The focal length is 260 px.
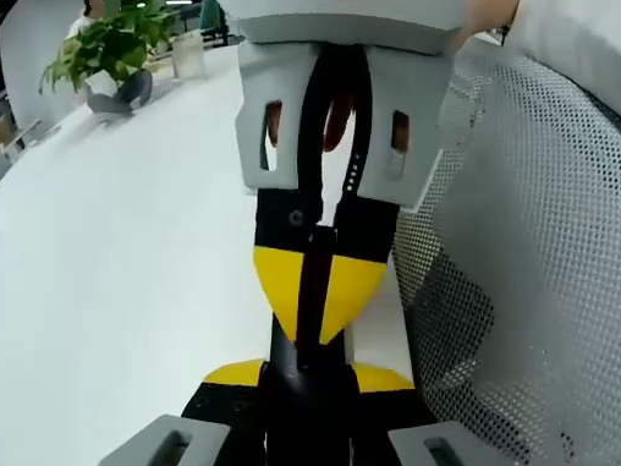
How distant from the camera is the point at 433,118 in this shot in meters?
0.081

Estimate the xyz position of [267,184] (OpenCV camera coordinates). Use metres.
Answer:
(-0.017, -0.019, 0.098)

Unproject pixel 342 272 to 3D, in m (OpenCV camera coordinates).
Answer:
(0.013, 0.016, 0.103)

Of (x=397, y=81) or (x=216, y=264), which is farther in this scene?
(x=216, y=264)

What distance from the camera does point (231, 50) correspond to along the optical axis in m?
0.948

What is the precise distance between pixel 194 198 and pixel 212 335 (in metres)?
0.135

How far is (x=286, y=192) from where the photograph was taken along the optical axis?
0.099 meters

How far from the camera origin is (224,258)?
0.179m

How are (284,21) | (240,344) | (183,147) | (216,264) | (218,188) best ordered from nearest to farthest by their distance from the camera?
(284,21) < (240,344) < (216,264) < (218,188) < (183,147)

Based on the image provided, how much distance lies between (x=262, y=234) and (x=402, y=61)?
0.287 ft

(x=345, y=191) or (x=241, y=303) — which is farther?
(x=241, y=303)

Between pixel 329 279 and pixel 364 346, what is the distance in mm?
62

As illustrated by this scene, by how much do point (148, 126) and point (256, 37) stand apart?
15.77 inches

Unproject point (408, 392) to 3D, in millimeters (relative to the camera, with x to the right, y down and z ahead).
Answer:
(36, 58, 76)

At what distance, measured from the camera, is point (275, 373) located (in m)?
0.111

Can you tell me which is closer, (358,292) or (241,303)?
(358,292)

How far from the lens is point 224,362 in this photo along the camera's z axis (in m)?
0.130

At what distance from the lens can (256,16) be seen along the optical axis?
2.43 inches

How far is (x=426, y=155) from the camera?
86mm

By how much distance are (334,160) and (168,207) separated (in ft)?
0.565

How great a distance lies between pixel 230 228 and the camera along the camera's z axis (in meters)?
0.199

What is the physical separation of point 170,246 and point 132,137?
292 mm

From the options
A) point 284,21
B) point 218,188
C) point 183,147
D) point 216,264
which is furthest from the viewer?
point 183,147
